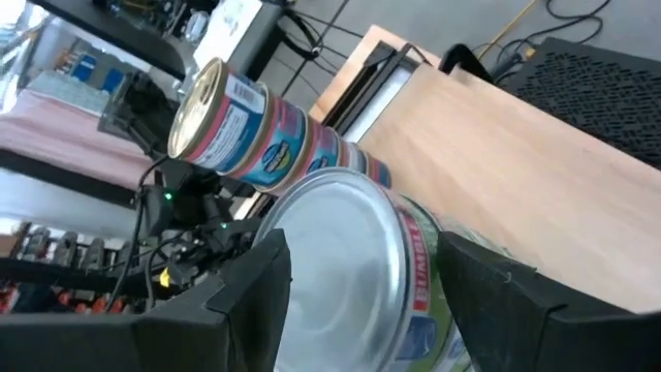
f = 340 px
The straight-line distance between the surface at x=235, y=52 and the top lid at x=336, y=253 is 991 mm.
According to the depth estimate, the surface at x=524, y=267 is 80 mm from the camera.
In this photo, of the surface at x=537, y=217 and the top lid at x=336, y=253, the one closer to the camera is the top lid at x=336, y=253.
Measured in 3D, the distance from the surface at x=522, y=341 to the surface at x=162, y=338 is 66 mm.
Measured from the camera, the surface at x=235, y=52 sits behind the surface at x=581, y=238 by 749 mm.
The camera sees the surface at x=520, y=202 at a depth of 261 mm.
